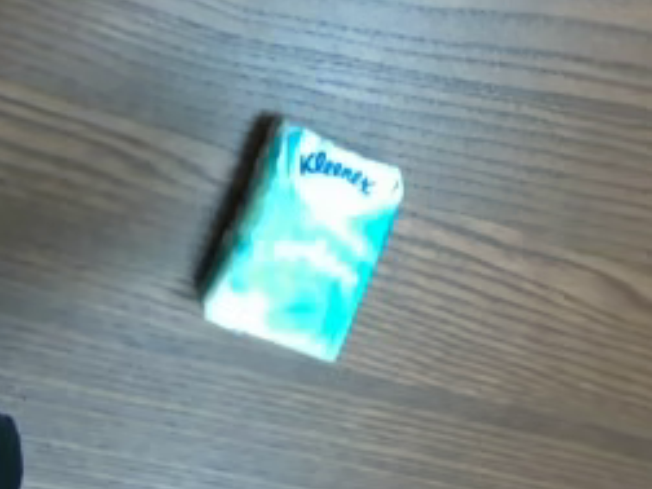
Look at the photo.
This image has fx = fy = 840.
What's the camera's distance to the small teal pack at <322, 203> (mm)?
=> 297
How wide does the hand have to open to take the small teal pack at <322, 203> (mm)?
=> 52
